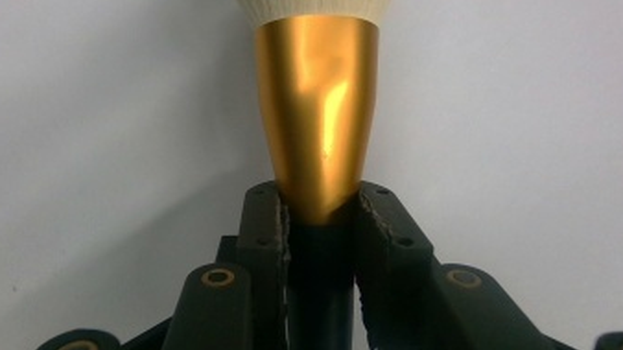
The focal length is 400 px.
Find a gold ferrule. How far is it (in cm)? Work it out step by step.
Location: (316, 48)
Opposite edges: (317, 15), (317, 223)
Apparent size = 223 - 15 = 208 px
Real size ≈ 4.0 cm
Distance = focal length · real size / apparent size = 400 · 4.0 / 208 = 7.7 cm
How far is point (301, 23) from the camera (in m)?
0.074
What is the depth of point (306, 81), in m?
0.076
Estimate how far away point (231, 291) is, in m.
0.065
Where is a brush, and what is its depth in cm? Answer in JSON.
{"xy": [312, 8], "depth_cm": 7.4}
